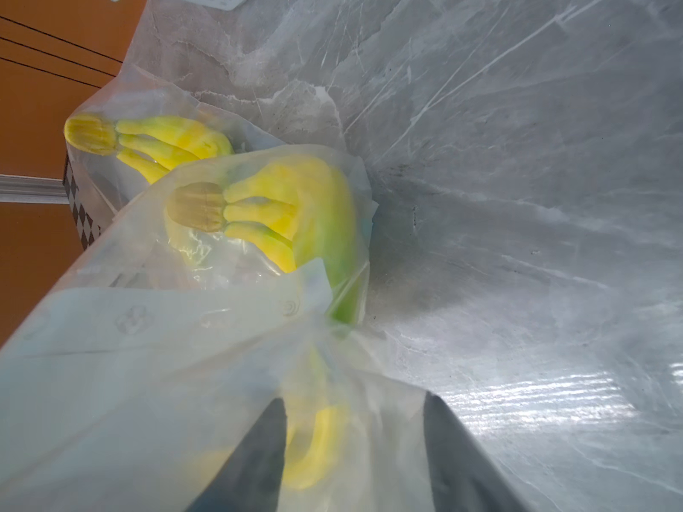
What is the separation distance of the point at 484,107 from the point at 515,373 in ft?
0.51

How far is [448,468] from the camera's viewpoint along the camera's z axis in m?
0.07

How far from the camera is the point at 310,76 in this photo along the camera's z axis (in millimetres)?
256

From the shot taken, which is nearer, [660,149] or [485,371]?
[660,149]

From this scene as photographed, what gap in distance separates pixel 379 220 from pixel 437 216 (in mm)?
46

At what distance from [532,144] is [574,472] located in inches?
7.05

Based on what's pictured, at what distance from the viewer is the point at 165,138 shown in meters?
0.29

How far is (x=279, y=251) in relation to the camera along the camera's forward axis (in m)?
0.17

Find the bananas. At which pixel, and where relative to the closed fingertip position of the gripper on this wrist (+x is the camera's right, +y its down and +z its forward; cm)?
[292, 213], offset (-3.4, -7.3, 7.6)

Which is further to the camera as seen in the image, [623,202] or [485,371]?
[485,371]

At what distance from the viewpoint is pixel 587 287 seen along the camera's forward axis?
0.15m

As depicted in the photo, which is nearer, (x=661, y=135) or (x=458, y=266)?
(x=661, y=135)

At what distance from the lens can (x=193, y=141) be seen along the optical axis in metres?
0.28

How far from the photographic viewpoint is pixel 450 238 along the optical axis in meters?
0.19

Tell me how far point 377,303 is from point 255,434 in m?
0.16

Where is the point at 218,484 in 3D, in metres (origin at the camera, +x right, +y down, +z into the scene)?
(-0.026, 0.046, 0.064)

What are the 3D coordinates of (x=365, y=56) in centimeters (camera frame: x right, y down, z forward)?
(1.9, -14.6, 22.1)

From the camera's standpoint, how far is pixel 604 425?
151mm
